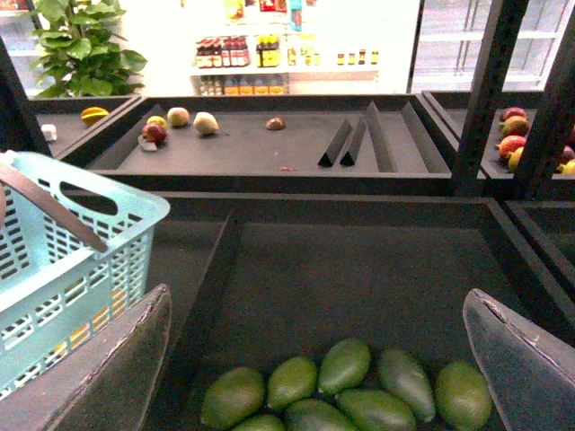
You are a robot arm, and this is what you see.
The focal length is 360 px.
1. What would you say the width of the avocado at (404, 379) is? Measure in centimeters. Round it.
5 cm, roughly.
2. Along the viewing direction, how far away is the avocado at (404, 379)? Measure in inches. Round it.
18 in or so.
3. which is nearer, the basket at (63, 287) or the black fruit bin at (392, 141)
I'd say the basket.
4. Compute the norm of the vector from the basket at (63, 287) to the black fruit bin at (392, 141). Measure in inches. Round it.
Looks like 44 in.
